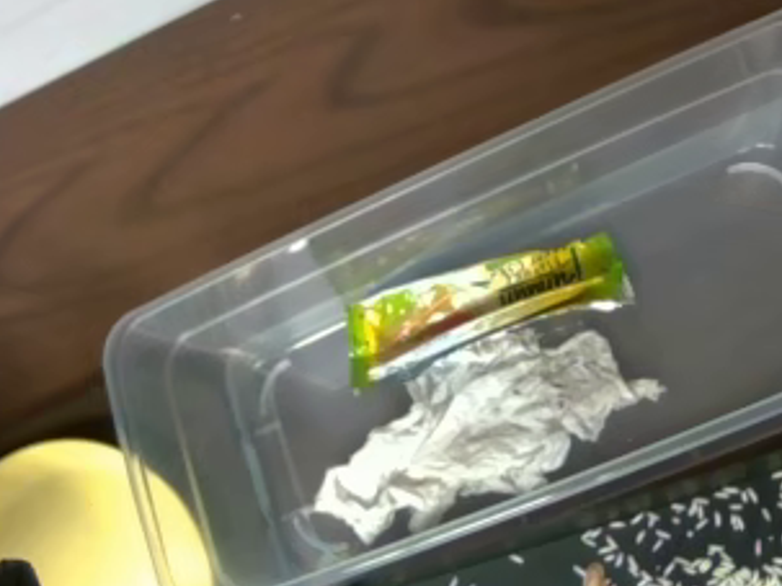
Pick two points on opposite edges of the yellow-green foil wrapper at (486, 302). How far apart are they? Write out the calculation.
True span ≈ 13.1 cm
Opposite edges: (352, 346), (620, 260)
Span in the image = √((620 − 352)² + (346 − 260)²) = 281 px
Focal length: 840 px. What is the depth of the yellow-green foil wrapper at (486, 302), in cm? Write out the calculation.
Distance from the camera = focal length × true span / span in the image = 840 × 13.1 / 281 = 39.2 cm
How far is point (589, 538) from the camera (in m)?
0.38
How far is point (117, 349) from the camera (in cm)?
35.3
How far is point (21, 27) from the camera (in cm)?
47.5
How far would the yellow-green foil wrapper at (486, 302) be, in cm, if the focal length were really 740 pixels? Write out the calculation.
Distance from the camera = focal length × true span / span in the image = 740 × 13.1 / 281 = 34.5 cm
